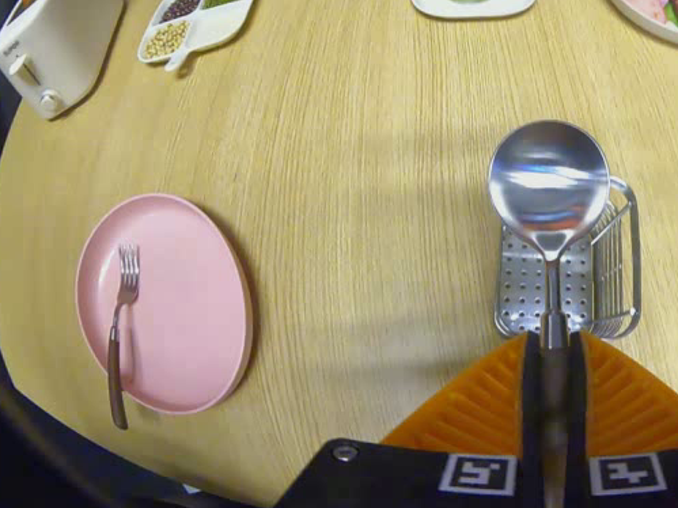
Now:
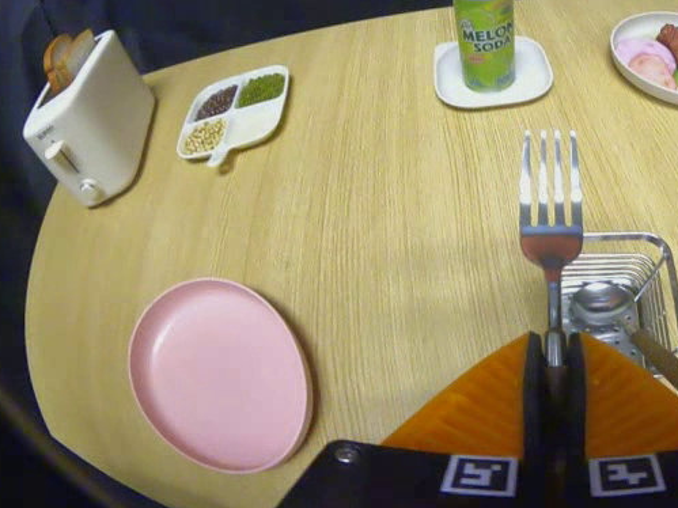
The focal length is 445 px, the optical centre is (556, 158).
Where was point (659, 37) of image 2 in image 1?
out of view
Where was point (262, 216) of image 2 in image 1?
[215, 125]
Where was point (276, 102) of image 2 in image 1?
[243, 3]
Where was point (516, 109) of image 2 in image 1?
[494, 23]
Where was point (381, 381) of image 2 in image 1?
[322, 308]
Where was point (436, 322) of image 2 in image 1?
[382, 247]
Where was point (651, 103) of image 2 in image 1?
[636, 34]
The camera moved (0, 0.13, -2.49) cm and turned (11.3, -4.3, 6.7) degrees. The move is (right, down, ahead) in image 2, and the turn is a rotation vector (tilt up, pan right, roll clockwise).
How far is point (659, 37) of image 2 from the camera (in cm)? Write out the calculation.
In image 1: out of view, so can't triangulate
Estimated depth ≈ 57.9 cm
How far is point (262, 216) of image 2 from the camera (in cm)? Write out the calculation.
In image 1: (215, 125)
Lens distortion: too large to triangulate
Estimated depth ≈ 38.3 cm
